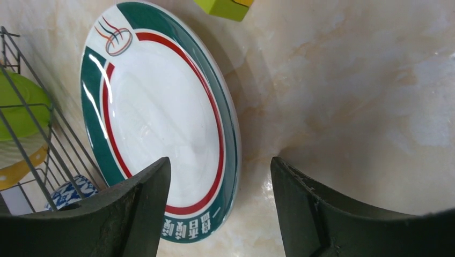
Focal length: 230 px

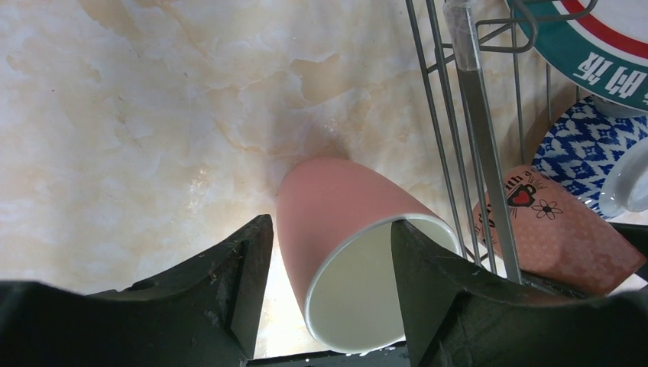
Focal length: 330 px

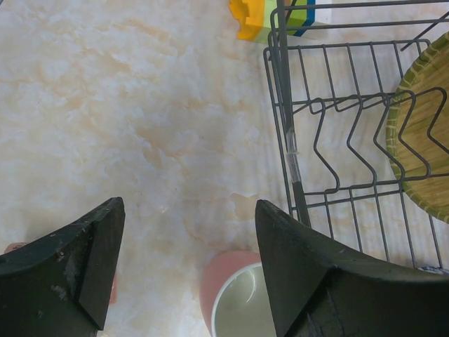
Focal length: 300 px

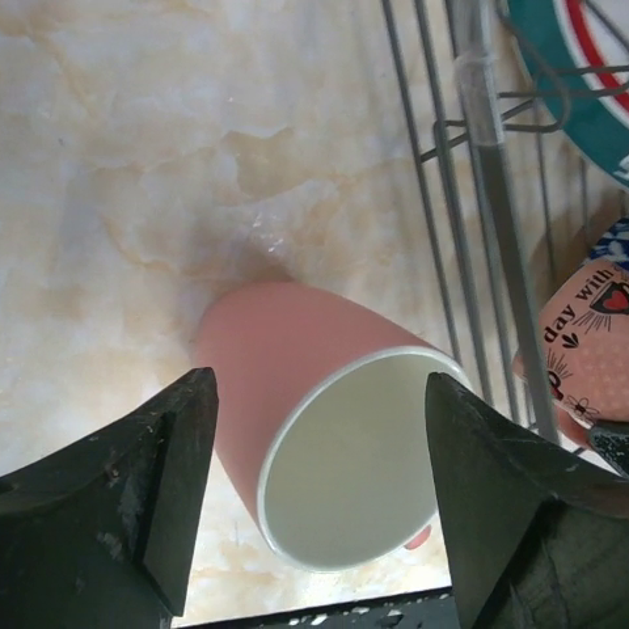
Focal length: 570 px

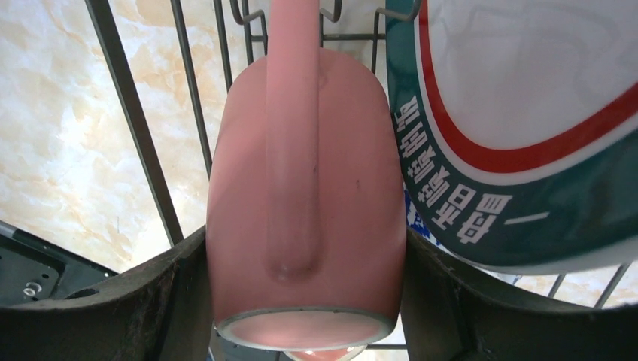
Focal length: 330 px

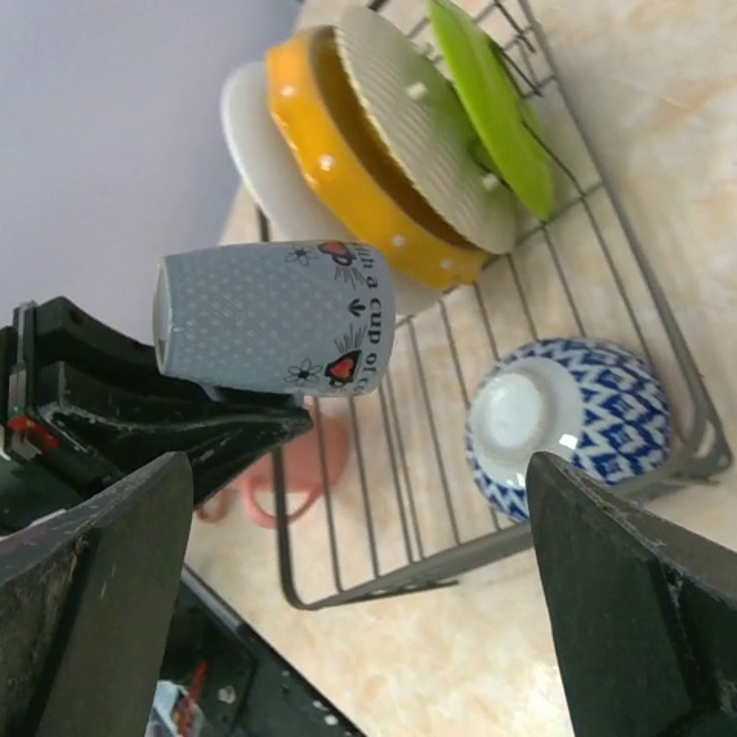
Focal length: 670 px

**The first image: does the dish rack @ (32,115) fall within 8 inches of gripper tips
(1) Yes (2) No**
(2) No

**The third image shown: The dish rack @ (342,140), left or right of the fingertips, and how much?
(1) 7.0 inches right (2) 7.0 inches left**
(1) 7.0 inches right

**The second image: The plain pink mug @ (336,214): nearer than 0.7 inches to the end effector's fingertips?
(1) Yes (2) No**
(1) Yes

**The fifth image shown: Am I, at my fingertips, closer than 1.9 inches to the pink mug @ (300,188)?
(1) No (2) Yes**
(1) No

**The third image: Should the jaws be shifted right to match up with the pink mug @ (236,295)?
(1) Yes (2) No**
(1) Yes

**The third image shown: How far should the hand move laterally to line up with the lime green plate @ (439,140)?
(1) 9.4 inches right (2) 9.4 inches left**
(1) 9.4 inches right

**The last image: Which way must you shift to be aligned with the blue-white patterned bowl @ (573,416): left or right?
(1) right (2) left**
(1) right

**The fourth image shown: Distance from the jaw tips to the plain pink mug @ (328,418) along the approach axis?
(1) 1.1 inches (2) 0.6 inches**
(1) 1.1 inches

